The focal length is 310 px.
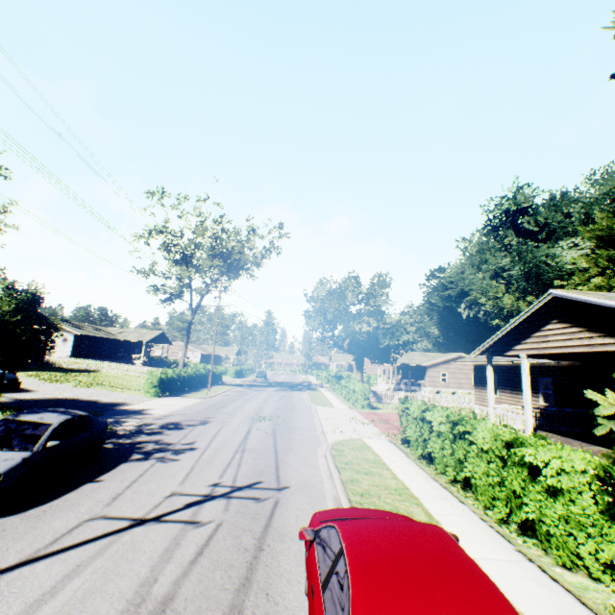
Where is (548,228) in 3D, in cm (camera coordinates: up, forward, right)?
(1392, 5400, 4227)

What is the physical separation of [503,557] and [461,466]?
4.60 m

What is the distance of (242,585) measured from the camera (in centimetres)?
482

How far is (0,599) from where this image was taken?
4.27m

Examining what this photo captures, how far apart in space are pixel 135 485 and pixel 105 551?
2.97 meters

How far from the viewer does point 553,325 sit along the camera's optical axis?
11859 mm

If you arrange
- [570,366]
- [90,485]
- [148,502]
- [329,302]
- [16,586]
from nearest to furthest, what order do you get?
[16,586] < [148,502] < [90,485] < [570,366] < [329,302]

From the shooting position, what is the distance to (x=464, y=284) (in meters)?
57.3

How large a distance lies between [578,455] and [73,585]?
911cm

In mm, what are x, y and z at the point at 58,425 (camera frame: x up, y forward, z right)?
(-3140, 8203, -6652)

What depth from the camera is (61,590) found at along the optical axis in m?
4.49

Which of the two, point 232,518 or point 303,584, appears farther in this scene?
point 232,518

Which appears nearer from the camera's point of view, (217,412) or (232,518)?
(232,518)

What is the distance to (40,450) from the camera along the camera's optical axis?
742 cm

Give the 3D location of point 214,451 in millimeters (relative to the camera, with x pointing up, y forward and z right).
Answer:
(-5460, 11688, -3525)

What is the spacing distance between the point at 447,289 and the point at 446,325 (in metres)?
10.0

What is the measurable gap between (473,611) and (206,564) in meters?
4.56

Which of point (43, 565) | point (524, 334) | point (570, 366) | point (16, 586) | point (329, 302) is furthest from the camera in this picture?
point (329, 302)

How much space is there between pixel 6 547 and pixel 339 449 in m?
9.99

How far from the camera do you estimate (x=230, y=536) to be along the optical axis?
6.12 m

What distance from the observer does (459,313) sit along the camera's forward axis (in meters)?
62.4

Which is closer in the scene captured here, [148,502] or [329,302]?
[148,502]

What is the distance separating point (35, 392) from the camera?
20172 millimetres
